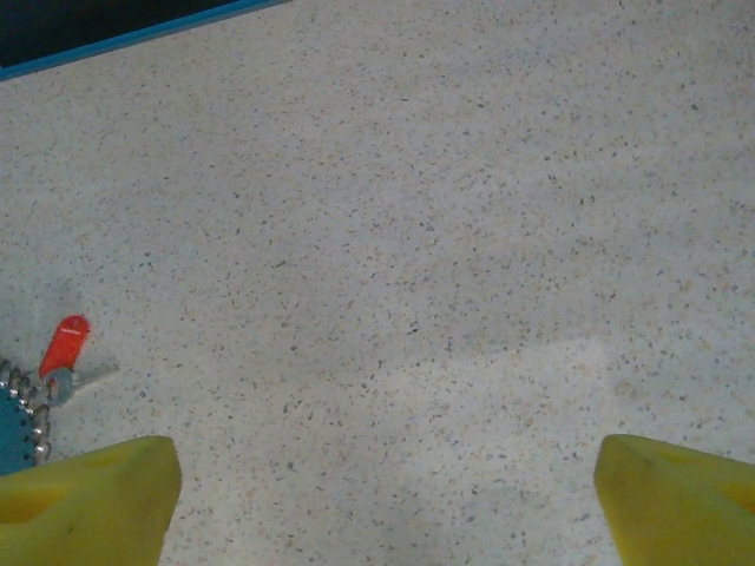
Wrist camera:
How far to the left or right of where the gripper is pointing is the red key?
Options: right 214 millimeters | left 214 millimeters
left 214 millimeters
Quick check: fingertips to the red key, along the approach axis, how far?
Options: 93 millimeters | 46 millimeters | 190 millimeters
190 millimeters
